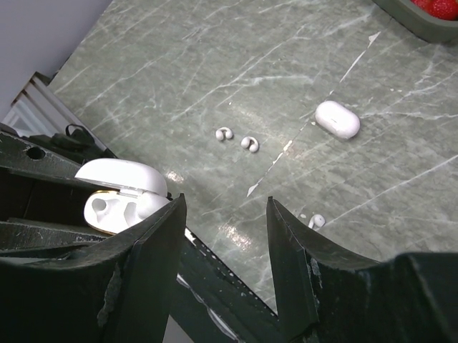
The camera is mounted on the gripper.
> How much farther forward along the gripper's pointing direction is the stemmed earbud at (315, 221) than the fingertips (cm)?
11.8
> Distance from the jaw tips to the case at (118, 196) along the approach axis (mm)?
7
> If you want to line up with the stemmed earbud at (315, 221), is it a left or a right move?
right
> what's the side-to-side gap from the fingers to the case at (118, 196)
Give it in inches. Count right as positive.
-2.3
